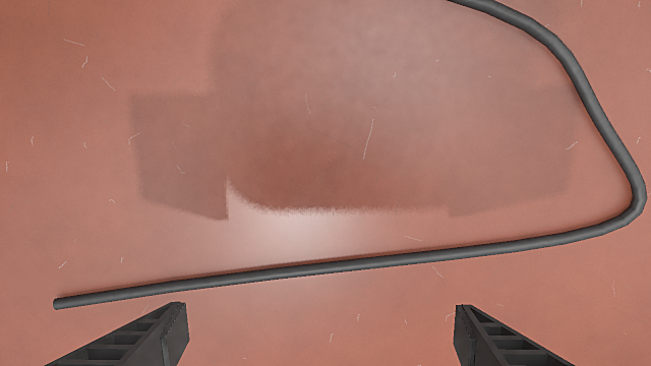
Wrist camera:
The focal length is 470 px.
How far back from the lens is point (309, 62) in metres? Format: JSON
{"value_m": 0.202}
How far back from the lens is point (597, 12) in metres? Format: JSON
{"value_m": 0.195}
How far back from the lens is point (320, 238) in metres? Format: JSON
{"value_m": 0.224}
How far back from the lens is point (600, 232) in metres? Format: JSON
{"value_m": 0.216}
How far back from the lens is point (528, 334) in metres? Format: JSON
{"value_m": 0.237}
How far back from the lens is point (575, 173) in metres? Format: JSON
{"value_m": 0.214}
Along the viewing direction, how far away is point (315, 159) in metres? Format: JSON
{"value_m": 0.213}
